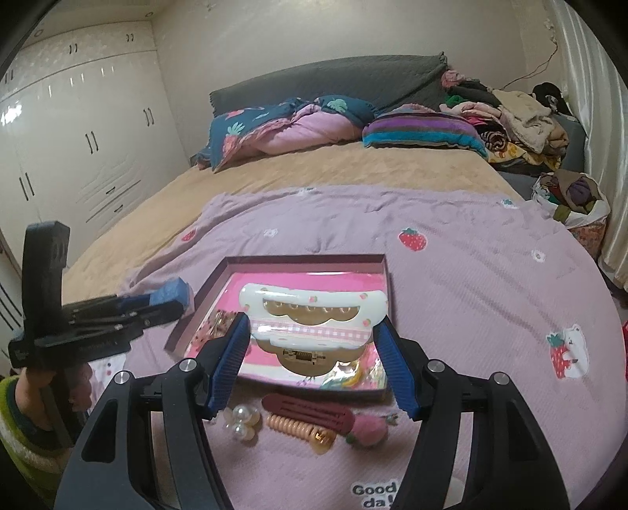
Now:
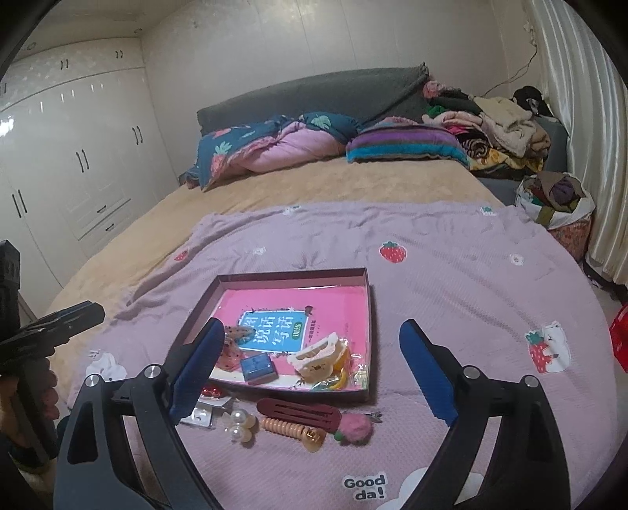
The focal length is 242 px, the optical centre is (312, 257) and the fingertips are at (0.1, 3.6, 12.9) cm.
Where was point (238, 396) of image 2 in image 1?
[241, 389]
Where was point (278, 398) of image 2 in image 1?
[286, 394]
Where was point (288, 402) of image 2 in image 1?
[296, 399]
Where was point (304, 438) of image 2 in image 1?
[312, 439]
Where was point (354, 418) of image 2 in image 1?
[369, 420]
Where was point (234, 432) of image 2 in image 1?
[236, 430]
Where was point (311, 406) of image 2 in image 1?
[322, 405]
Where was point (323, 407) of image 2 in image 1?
[334, 406]
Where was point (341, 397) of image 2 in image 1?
[355, 395]
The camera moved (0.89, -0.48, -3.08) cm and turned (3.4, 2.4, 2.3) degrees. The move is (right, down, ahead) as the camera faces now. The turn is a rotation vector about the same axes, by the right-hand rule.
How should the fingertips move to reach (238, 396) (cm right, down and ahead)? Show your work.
In image 1: (241, 389)
Lens distortion: too large to triangulate
Depth ≈ 28.5 cm
Right of the camera ≈ -10.3 cm
Down from the camera ≈ 19.3 cm
From the fingertips = (right, down, depth) − fingertips = (-10.3, 19.3, 28.5) − (0.1, 3.6, 12.9) = (-10.4, 15.7, 15.6) cm
Between the fingers? no
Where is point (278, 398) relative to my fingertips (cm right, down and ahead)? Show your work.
In image 1: (286, 394)
Lens distortion: too large to triangulate
Depth ≈ 26.6 cm
Right of the camera ≈ -4.2 cm
Down from the camera ≈ 17.8 cm
From the fingertips = (right, down, depth) − fingertips = (-4.2, 17.8, 26.6) − (0.1, 3.6, 12.9) = (-4.3, 14.2, 13.7) cm
Between the fingers? no
